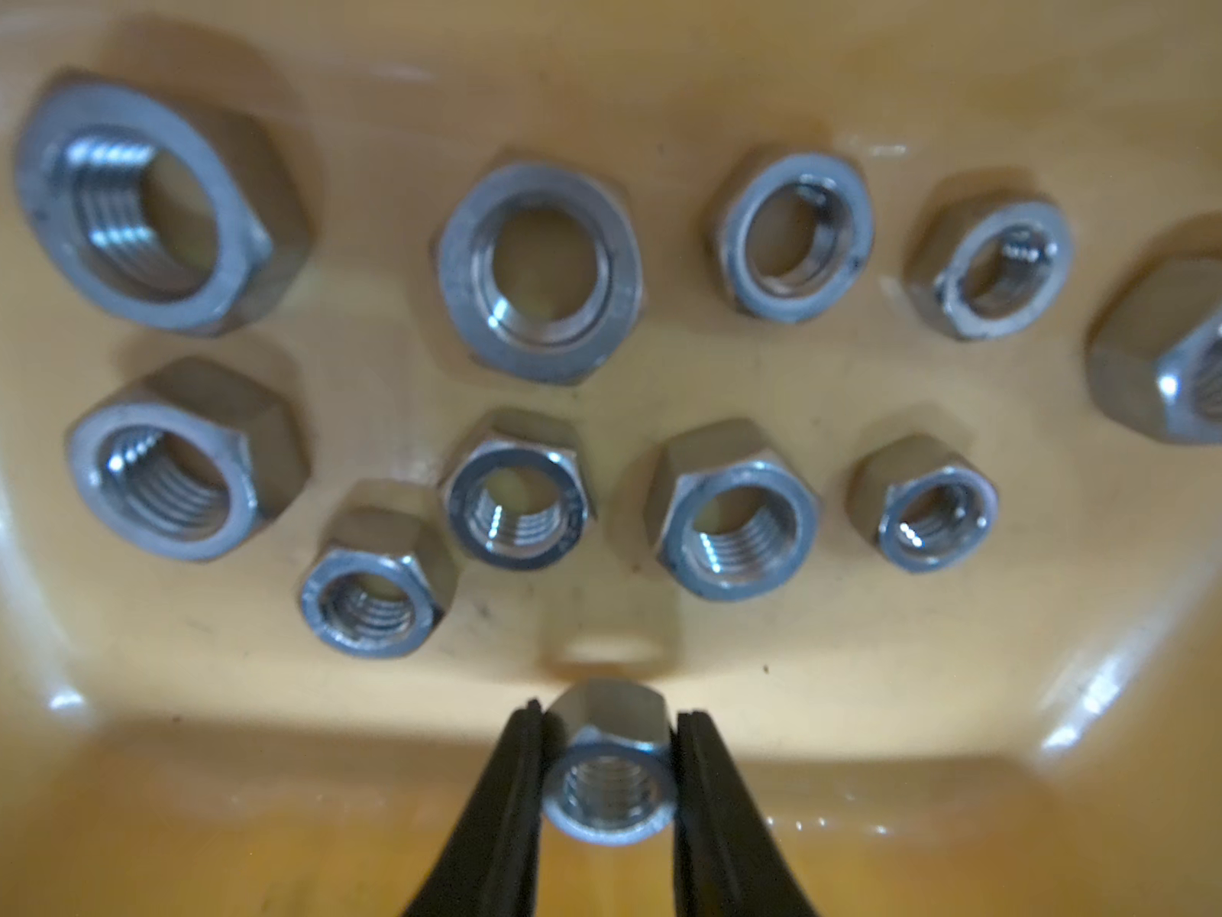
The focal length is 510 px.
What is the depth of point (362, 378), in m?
0.076
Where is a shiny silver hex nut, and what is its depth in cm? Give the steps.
Location: (1220, 338)
Edges: (1218, 257), (1218, 442)
Size in pixels = 442 - 257 = 185 px
True size ~ 2.5 cm
Distance from the camera = focal length * true size / size in pixels = 510 * 2.5 / 185 = 6.9 cm
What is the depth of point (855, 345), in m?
0.077
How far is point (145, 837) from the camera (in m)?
0.105
